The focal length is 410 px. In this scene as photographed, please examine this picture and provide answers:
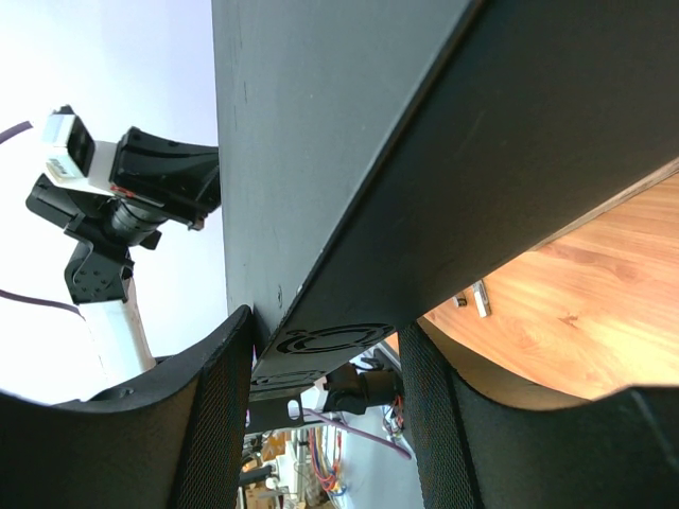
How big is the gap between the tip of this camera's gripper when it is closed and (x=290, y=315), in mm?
47

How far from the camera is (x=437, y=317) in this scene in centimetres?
62.4

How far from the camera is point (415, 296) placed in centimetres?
10.5

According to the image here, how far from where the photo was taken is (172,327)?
931 millimetres

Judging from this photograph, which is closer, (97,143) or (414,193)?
(414,193)

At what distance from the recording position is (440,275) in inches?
3.71

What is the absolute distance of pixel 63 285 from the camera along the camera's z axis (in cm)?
83.8

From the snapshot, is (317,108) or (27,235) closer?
(317,108)

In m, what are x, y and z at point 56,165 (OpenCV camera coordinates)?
(-0.235, -0.073, 0.343)

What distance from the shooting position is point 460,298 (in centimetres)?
55.3

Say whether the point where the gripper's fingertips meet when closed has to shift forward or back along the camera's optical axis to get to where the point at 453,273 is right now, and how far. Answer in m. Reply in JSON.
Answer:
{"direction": "back", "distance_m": 0.055}

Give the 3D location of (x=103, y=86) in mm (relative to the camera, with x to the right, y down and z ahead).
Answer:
(-448, -322, 787)

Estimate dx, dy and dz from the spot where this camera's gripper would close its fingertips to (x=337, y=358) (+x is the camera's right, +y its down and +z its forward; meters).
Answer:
(0.002, 0.022, 0.014)

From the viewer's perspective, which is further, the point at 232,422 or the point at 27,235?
the point at 27,235

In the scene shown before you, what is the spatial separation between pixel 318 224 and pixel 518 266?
434 mm

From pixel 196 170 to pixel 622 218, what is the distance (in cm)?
37.4

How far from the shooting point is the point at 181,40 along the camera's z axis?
80.8 centimetres

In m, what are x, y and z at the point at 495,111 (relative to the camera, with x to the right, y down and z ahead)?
(0.019, -0.017, 0.048)

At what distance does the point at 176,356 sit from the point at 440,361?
0.193ft

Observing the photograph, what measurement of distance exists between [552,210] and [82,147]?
15.32 inches

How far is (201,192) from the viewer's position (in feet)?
1.323

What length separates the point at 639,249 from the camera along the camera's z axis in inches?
12.71

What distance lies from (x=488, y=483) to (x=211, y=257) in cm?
90.5

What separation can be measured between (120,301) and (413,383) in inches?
18.59

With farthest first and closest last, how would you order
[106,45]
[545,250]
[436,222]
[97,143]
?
1. [106,45]
2. [545,250]
3. [97,143]
4. [436,222]

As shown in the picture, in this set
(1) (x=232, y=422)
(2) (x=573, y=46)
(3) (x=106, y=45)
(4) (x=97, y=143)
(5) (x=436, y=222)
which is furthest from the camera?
(3) (x=106, y=45)

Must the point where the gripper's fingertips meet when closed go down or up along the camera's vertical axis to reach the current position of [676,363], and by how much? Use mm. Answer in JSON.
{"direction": "down", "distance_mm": 61}
